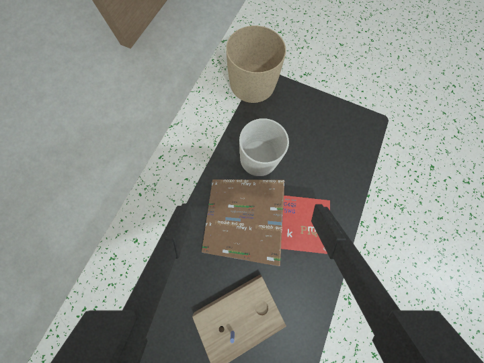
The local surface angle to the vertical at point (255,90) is 3 deg.
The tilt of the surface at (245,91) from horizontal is 87 deg.
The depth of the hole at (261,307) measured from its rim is 0.4 cm.
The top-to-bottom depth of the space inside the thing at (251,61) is 6.2 cm.
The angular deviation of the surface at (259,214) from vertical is 68 deg.
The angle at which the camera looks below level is 76 deg.
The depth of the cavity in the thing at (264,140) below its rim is 5.7 cm.
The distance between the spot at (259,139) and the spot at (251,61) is 15.1 cm.
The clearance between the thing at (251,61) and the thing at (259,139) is 6.7 cm.
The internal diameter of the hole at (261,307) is 1.6 cm.
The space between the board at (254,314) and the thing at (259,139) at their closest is 13.7 cm.
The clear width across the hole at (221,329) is 0.7 cm.
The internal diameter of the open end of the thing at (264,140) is 5.8 cm.
